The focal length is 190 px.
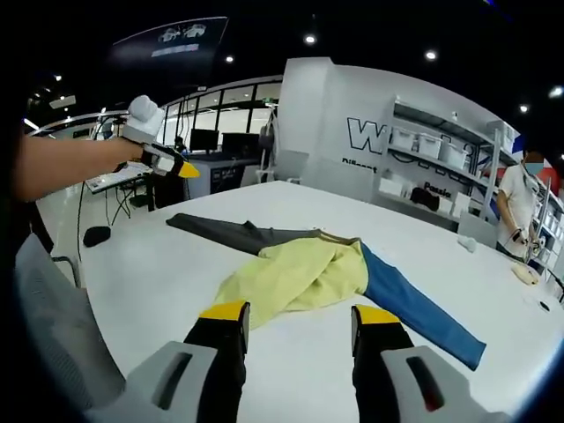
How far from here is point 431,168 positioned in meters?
2.01

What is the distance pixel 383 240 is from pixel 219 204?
0.60 metres

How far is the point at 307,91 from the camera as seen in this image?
7.234 feet

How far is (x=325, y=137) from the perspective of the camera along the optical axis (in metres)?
2.54

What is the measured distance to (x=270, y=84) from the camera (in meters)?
3.01

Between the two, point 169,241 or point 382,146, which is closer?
point 169,241

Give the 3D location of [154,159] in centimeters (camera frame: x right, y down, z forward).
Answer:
(-24.4, -11.0, 25.1)

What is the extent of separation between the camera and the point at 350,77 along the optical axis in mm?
2087

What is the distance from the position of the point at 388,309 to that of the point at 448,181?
273.0 centimetres

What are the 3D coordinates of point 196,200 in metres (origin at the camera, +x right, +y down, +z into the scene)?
(-0.377, -0.081, 0.660)

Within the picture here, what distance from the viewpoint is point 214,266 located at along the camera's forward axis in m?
0.34

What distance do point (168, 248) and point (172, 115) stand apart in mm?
6342

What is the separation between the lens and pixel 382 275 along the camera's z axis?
37.0cm

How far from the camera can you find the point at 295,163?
7.700ft

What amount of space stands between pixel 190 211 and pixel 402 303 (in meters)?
0.64

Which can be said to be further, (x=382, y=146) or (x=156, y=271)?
(x=382, y=146)

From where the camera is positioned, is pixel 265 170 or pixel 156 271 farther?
pixel 265 170
